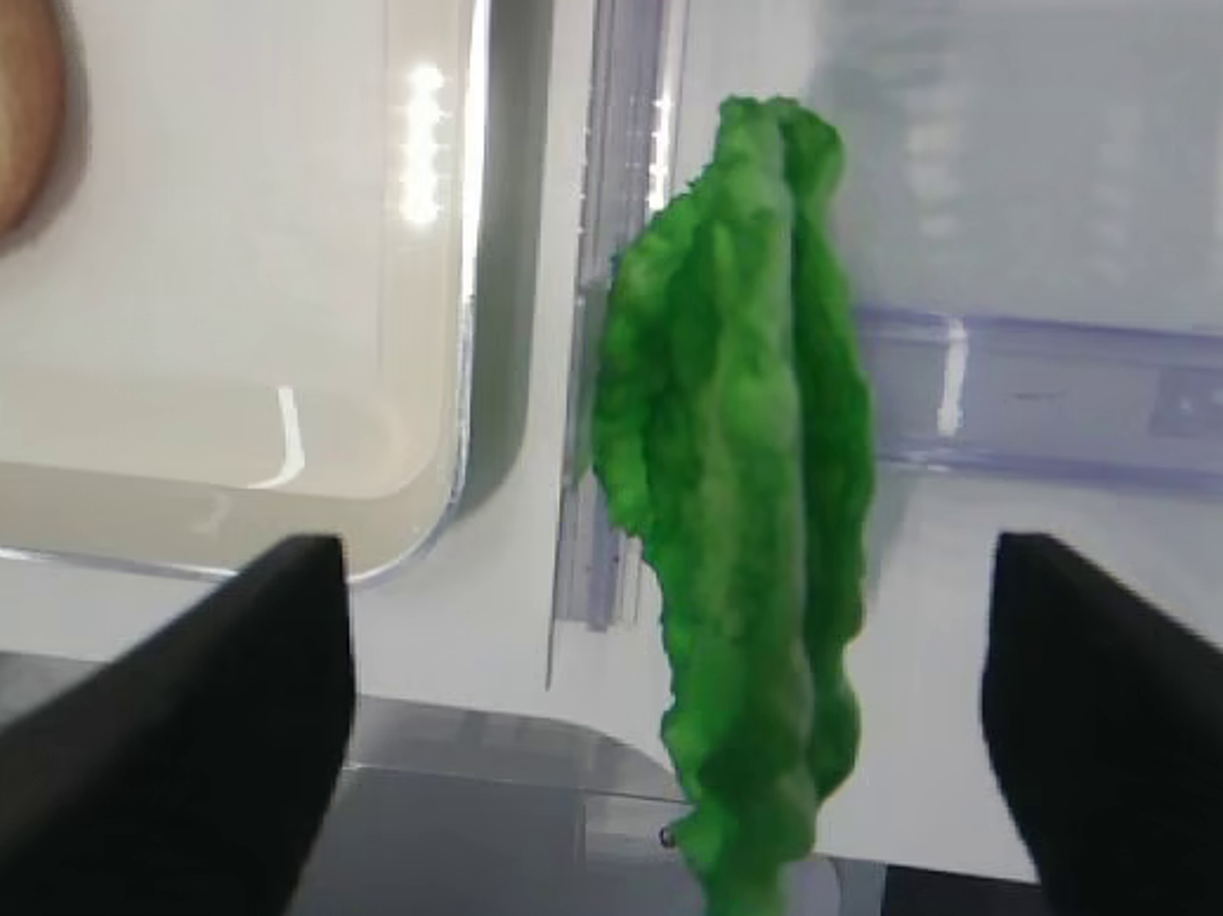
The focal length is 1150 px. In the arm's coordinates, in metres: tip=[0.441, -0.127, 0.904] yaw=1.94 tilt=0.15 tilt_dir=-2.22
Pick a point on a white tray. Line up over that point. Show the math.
White tray: at (208, 360)
Going straight down, the gripper lands at: (709, 346)
Gap right in the picture ≈ -0.107 m
Gap up in the picture ≈ -0.006 m
Picture right, in the arm's axes = (cos(yaw), sin(yaw)) = (cos(1.94), sin(1.94)) = (-0.361, 0.933)
Picture up, in the arm's axes = (-sin(yaw), cos(yaw)) = (-0.933, -0.361)
Move = gap right × picture right + gap up × picture up = -0.107 × (-0.361, 0.933) + (-0.006) × (-0.933, -0.361) = (0.044, -0.098) m
Target = tip + move = (0.441, -0.127) + (0.044, -0.098) = (0.485, -0.225) m
Length of the move = √(0.044² + (-0.098)²) = 0.107 m
Already lined up (within 0.02 m)? 0.107 ≥ 0.02, so no
